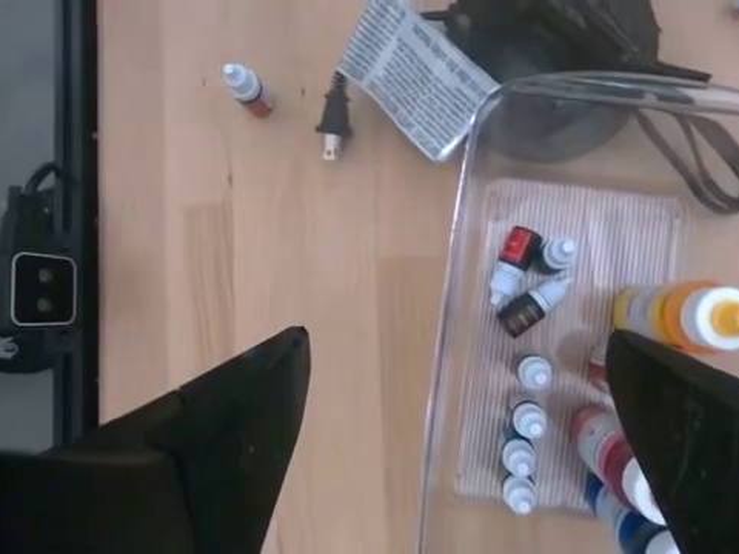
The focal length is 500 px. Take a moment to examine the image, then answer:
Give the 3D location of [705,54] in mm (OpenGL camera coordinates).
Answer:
(214, 142, -298)

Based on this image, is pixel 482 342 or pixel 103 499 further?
pixel 482 342

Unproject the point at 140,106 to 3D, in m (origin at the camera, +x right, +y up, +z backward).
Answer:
(-0.156, 0.117, -0.357)

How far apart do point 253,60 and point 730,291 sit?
314mm

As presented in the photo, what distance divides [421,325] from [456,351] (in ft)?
0.091

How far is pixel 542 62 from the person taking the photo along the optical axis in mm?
288

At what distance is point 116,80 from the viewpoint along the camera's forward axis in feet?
1.188

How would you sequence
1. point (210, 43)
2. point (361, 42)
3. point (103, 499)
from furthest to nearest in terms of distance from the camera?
point (210, 43), point (361, 42), point (103, 499)

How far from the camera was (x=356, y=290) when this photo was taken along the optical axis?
325mm

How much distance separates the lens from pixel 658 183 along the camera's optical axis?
0.298m

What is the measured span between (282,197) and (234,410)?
274 mm

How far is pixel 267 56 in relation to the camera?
34.4cm

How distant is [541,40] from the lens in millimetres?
283

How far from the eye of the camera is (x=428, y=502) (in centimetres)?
30.9

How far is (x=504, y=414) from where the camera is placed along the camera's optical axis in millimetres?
305

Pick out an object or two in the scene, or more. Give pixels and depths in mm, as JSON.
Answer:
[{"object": "food coloring bottles", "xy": [536, 373], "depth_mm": 257}]

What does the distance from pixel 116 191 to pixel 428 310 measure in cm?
22.8
